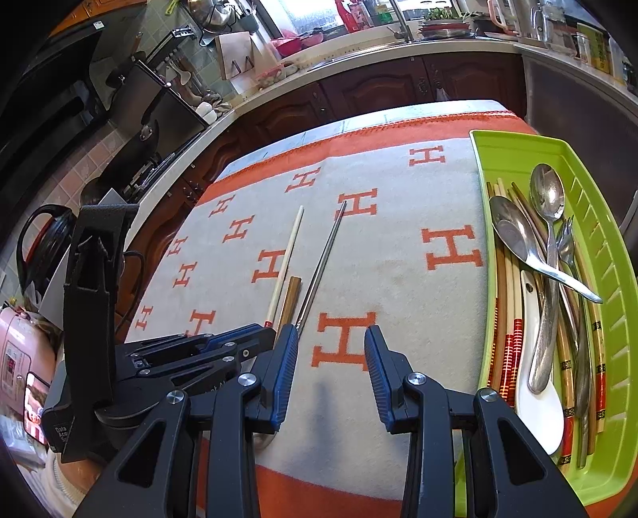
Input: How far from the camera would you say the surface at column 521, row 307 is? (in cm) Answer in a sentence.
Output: It's 12.4 cm away.
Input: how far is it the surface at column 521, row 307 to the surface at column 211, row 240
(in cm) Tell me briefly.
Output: ~39.1 cm
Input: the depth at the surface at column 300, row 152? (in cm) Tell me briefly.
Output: Roughly 40.8 cm.
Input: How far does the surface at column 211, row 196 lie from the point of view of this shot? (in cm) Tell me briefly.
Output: Maybe 46.9 cm.
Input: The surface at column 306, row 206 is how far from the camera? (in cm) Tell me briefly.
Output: Looks like 29.1 cm.
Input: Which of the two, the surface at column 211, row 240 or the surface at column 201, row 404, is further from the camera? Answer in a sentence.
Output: The surface at column 211, row 240 is deeper.
